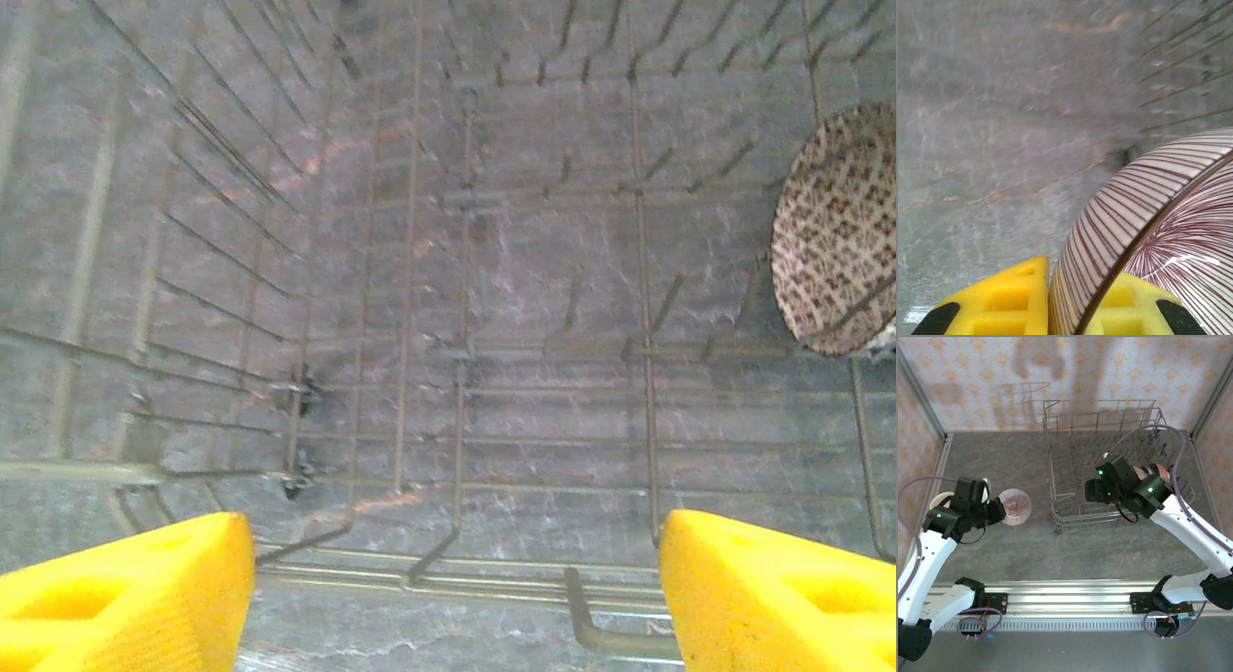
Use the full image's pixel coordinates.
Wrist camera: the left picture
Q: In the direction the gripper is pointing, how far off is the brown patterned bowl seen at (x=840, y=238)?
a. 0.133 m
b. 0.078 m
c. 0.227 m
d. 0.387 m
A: c
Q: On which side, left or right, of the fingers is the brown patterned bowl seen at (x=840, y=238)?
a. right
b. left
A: a
